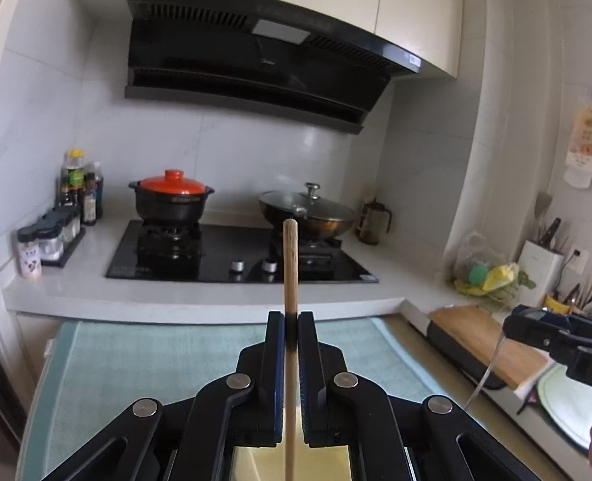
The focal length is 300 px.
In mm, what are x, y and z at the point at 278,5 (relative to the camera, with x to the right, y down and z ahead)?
(-40, -608, 613)

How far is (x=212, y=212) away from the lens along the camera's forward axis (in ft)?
3.71

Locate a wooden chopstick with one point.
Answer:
(290, 262)

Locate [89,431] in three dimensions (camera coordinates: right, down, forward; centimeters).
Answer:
(-29.9, 27.9, 29.9)

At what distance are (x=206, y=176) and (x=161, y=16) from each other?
1.991 feet

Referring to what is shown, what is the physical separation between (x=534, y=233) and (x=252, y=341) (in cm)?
101.3

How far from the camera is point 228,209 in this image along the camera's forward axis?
1151 millimetres

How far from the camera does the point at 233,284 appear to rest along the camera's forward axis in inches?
28.04

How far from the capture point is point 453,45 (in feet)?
2.67

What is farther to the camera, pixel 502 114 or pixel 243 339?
pixel 502 114

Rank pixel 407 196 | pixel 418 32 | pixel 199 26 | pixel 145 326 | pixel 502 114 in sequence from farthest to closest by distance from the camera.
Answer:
1. pixel 407 196
2. pixel 502 114
3. pixel 418 32
4. pixel 199 26
5. pixel 145 326

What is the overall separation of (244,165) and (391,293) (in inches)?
27.45

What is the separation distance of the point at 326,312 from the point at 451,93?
88.2 centimetres

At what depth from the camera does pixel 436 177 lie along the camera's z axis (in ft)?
3.28

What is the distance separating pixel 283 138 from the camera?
113.1cm

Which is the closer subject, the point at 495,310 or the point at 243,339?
the point at 243,339

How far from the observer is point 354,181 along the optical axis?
1.30 meters

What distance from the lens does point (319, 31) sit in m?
0.68
